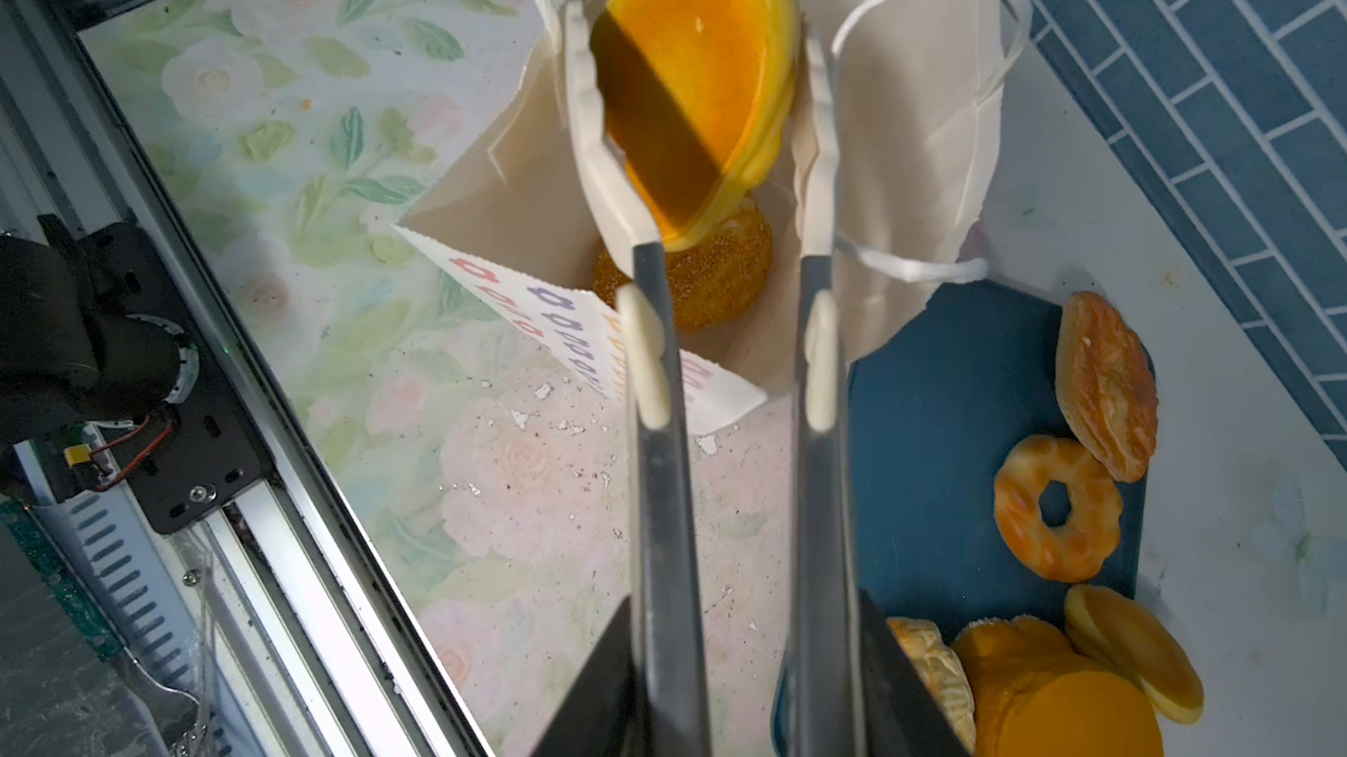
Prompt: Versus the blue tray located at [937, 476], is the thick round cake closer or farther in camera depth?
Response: closer

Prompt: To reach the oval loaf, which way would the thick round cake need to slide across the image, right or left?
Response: right

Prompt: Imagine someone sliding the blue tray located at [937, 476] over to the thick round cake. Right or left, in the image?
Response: left

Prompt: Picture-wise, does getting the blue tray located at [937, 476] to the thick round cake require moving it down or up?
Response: up

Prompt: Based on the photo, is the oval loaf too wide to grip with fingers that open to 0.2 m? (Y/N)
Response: N

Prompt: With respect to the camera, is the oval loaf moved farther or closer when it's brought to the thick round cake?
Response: closer

